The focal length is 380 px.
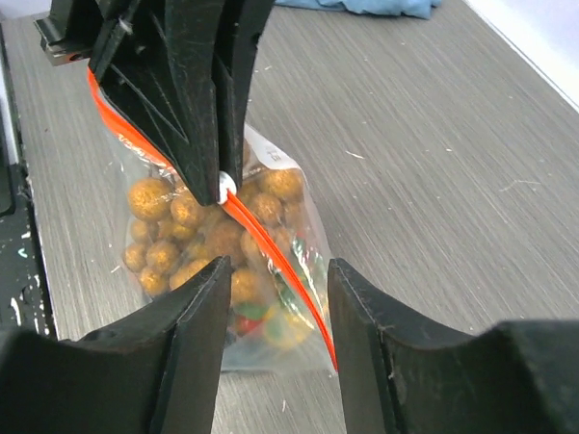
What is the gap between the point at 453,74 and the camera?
552 millimetres

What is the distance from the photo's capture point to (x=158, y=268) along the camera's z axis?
0.234 m

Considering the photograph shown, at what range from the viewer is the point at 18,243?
0.401 metres

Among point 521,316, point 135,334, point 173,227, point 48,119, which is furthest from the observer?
point 48,119

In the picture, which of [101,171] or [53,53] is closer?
[53,53]

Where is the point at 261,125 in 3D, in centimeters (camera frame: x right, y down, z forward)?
(-3.6, -11.9, 49.1)

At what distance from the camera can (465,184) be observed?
46.3 centimetres

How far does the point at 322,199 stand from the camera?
0.443 metres

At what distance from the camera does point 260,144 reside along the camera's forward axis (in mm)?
235

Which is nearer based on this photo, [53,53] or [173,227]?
[53,53]

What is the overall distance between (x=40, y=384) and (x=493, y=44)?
706mm

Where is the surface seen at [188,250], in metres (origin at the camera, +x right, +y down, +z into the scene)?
(-0.061, 0.020, 0.229)

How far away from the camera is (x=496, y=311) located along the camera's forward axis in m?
0.392

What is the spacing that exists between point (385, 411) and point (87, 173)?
468 mm

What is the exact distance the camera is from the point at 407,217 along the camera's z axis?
1.439 ft

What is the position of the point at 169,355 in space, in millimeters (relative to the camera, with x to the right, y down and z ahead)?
(-23, 27, 72)

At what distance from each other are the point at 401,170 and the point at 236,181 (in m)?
0.317

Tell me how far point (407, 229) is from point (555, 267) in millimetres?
166

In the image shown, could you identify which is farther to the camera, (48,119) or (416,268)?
(48,119)

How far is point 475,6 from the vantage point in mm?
632

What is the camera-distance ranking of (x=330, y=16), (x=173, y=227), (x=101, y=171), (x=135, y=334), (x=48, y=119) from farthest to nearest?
(x=330, y=16), (x=48, y=119), (x=101, y=171), (x=173, y=227), (x=135, y=334)

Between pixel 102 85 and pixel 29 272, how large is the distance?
11.96 inches

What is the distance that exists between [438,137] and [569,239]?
192 millimetres
